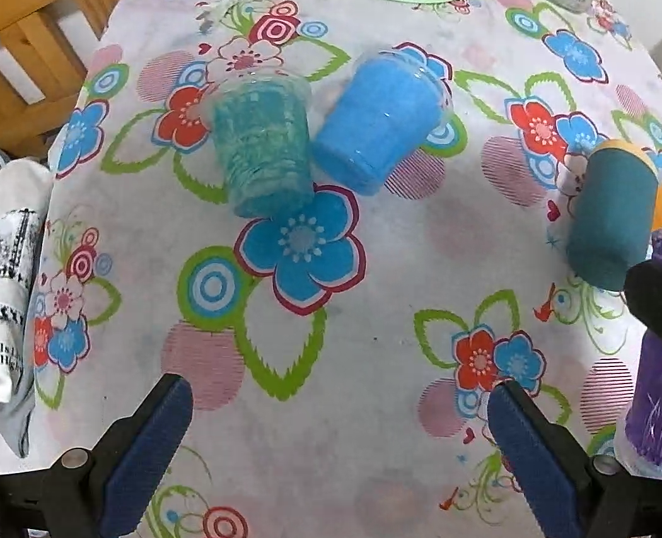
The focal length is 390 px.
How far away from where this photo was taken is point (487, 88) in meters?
0.30

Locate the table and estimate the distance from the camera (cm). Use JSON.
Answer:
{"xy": [397, 512], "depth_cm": 20.7}

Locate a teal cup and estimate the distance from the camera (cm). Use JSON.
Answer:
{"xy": [265, 146], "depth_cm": 21.5}

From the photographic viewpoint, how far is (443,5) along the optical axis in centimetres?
34.0

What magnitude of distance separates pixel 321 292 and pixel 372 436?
9.7 cm

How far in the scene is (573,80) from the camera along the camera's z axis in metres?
0.31

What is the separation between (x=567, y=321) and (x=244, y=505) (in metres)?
0.25

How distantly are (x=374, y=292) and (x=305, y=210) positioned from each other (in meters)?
0.07

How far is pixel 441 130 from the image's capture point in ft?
0.94

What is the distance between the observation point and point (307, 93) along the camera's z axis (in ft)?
0.97

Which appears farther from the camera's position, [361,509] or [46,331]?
[46,331]

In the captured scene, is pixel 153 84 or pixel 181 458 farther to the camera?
pixel 153 84

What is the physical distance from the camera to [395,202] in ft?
0.88

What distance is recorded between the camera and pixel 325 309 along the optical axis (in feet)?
0.81

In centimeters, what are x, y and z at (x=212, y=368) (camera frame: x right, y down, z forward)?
(-7.6, 6.3, 23.4)

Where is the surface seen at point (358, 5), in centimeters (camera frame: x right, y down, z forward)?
(2.7, -27.3, 33.5)

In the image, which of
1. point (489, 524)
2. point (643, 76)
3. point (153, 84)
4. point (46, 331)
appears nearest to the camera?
point (489, 524)

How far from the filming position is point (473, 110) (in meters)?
0.29

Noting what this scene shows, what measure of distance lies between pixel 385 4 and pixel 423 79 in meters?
0.20

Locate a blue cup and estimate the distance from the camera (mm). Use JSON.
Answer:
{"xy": [375, 124], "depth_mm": 221}
